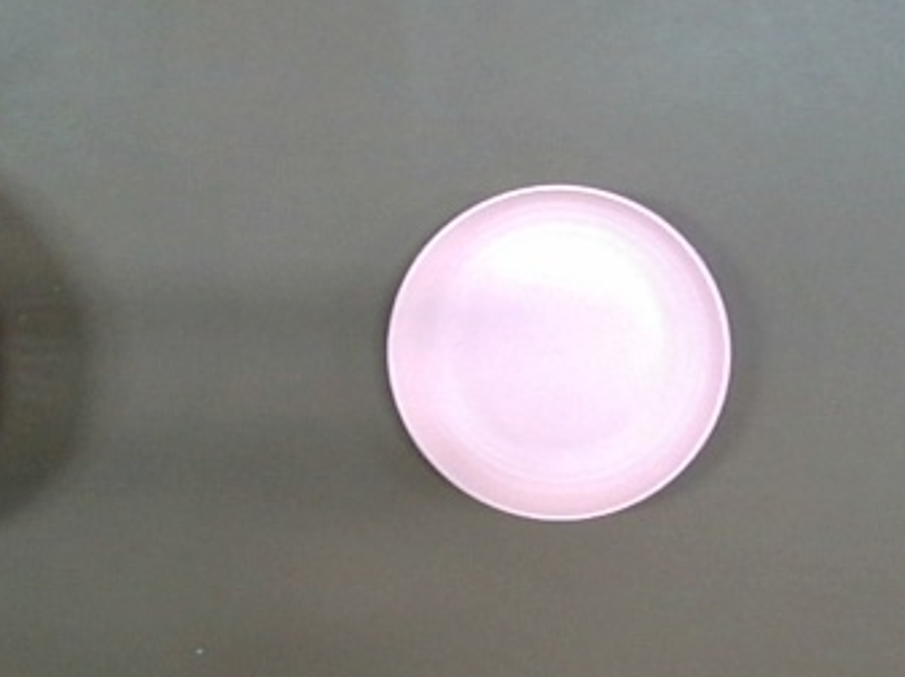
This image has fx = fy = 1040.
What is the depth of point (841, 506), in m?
0.635
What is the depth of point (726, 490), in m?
0.636
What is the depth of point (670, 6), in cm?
58.5
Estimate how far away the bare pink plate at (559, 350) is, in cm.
60.4
